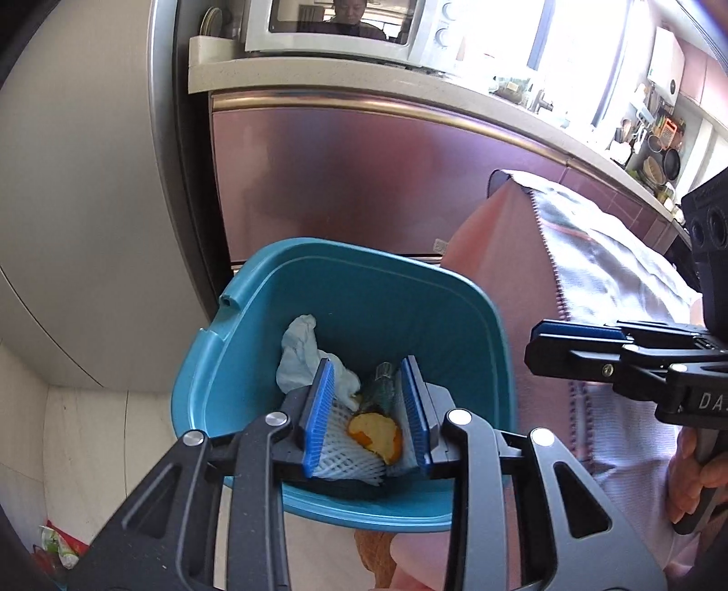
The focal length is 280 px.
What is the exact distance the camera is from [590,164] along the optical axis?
1.608 ft

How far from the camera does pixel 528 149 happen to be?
438mm

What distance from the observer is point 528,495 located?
2.01 inches

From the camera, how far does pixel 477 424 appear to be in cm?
7.2

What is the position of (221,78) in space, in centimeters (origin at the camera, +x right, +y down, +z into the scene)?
(-19.2, -28.4, 24.9)

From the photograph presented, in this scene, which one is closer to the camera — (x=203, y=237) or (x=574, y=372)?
(x=574, y=372)

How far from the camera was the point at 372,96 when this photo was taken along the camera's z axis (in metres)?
0.330

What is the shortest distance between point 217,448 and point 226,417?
0.108 m

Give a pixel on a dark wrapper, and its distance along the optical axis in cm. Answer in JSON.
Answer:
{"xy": [384, 384], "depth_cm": 29.1}

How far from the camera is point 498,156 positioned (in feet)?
1.454

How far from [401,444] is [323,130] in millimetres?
417

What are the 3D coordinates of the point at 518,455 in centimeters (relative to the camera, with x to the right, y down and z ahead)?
(4.5, 4.8, 6.3)

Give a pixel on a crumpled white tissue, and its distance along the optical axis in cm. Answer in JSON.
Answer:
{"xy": [298, 350], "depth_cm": 26.3}

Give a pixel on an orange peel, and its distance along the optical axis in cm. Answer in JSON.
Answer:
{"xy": [377, 434], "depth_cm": 26.2}

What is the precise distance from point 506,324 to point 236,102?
420 mm

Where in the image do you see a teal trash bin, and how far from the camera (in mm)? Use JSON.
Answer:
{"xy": [255, 318], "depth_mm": 197}

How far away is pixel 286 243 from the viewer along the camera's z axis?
0.696ft

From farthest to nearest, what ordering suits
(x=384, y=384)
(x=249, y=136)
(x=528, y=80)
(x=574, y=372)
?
(x=528, y=80), (x=249, y=136), (x=384, y=384), (x=574, y=372)

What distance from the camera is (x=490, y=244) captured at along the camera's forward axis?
0.315m

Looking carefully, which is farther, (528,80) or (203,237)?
(528,80)

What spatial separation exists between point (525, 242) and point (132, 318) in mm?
634
